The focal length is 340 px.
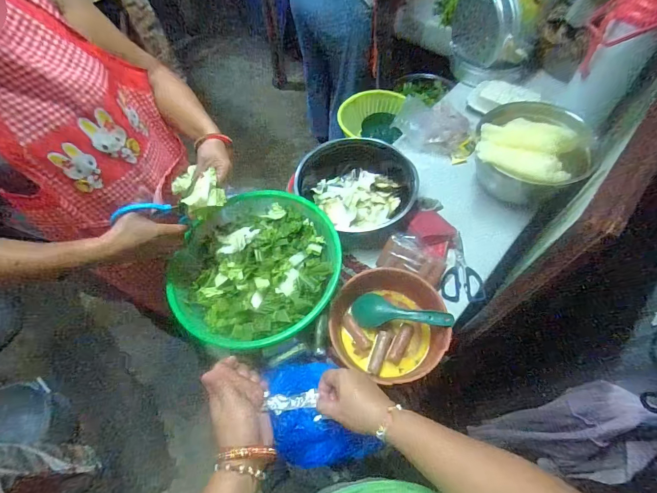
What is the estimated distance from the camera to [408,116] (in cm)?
91.7

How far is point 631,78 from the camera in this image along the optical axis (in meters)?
0.776

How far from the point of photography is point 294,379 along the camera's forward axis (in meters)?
0.624

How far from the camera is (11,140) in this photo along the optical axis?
0.474 meters

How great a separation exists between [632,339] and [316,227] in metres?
0.539

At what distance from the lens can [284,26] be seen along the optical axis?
2.105m

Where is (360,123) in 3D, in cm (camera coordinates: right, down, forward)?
(11.2, -43.2, 120.5)

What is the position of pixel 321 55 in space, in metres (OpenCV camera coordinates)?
(-0.028, -0.759, 1.360)

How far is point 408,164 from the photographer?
81.6 cm

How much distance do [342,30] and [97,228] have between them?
1083 millimetres

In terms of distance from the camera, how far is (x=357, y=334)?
2.229 ft

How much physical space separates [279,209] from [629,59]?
0.844m

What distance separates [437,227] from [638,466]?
48.7 centimetres

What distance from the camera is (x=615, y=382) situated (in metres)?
0.453

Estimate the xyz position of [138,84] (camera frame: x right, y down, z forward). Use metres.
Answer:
(-0.361, -0.307, 0.649)

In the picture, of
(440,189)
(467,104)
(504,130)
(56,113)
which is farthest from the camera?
(467,104)

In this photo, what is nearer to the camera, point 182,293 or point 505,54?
point 182,293

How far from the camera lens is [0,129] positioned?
1.522 ft

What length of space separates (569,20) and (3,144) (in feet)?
4.625

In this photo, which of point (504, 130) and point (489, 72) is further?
point (489, 72)

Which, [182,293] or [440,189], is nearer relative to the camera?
[182,293]

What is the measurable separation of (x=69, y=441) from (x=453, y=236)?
1.421 metres

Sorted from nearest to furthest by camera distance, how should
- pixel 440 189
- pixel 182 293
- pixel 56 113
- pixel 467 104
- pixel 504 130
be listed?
pixel 56 113 → pixel 182 293 → pixel 504 130 → pixel 440 189 → pixel 467 104
